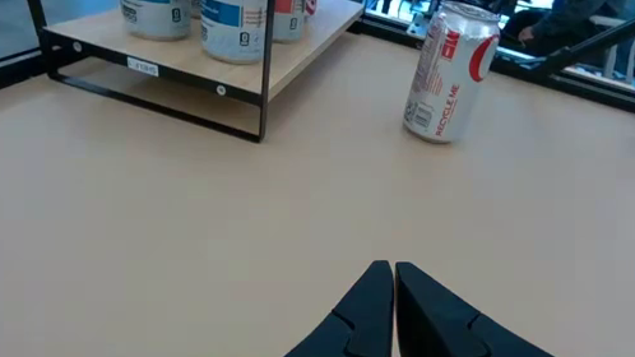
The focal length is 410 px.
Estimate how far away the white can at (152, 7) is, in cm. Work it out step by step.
Real size ≈ 5.7 cm
Edge pixels: (121, 7), (189, 7)
Size in pixels = 189 − 121 = 68 px
Distance from the camera = focal length × real size ÷ size in pixels = 410 × 5.7 ÷ 68 = 34.4 cm
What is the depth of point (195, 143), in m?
0.355
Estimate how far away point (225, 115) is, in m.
0.391
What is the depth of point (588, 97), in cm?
68.7
